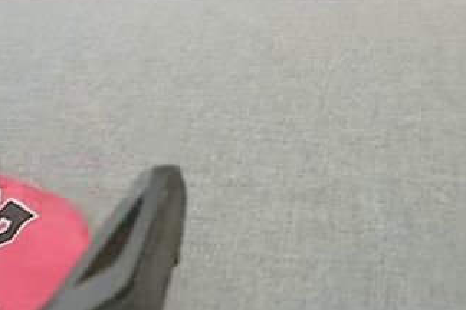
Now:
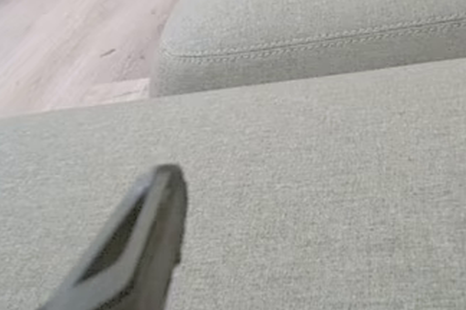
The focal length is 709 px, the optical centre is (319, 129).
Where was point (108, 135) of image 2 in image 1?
[40, 32]
